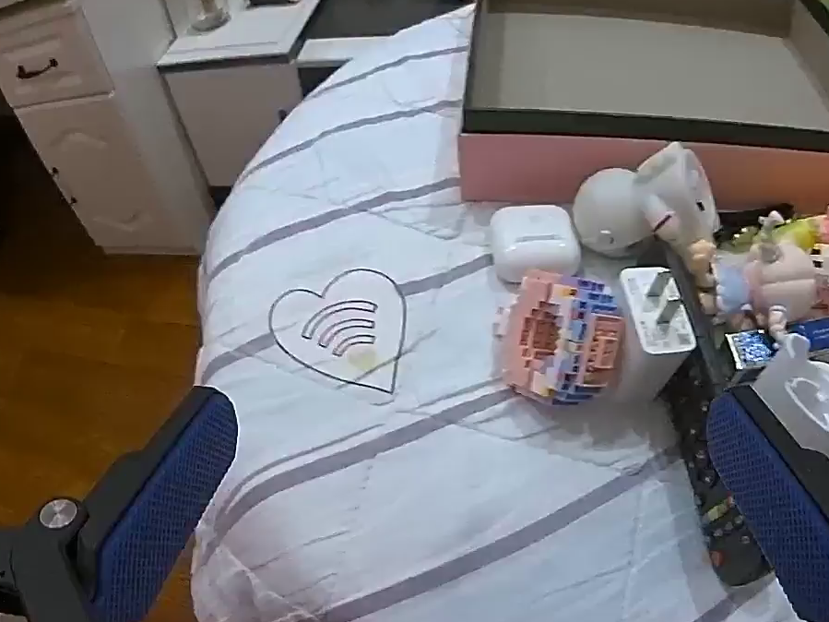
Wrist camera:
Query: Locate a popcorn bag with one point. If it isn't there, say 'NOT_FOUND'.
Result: NOT_FOUND
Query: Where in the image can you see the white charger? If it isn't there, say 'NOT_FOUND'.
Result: [657, 336]
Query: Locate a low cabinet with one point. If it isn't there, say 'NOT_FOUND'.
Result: [251, 27]
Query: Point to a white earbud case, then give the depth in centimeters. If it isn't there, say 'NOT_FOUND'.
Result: [534, 239], 27.0 centimeters
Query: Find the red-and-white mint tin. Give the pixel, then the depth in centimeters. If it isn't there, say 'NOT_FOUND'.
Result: NOT_FOUND
